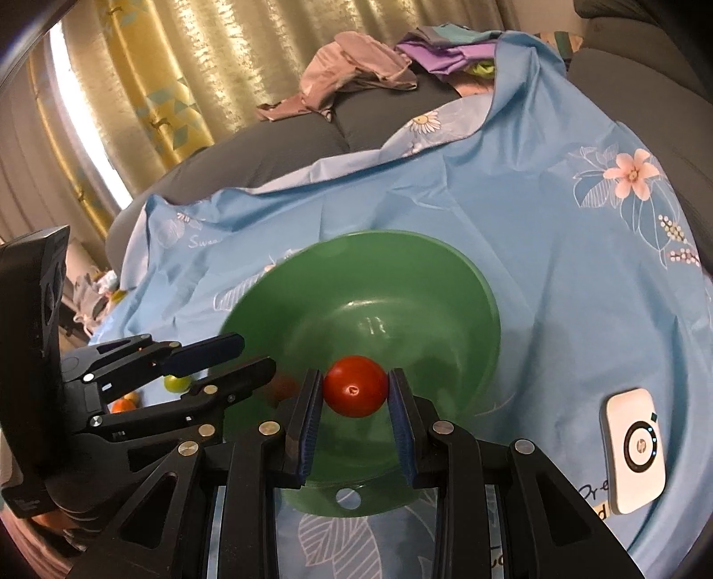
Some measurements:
- front-most of pixel 413,340, pixel 255,363: pixel 255,363
- measured depth of pixel 575,317: 19.7 cm
- camera depth of pixel 149,311: 44.0 cm
- sensor-to-pixel 262,310 distance: 24.0 cm
- distance between pixel 149,311 and pixel 413,340: 50.7 cm
